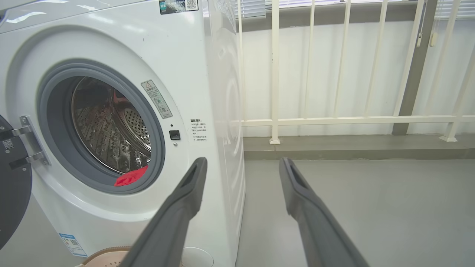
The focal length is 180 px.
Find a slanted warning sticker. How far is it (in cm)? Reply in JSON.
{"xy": [149, 86], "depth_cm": 37.0}
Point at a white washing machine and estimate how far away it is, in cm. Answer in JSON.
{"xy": [119, 85], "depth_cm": 37.4}
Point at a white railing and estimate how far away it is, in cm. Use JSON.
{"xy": [403, 119], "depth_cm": 122.0}
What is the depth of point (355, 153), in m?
1.173
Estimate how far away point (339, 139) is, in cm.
133.7
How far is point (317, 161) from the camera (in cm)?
121.8
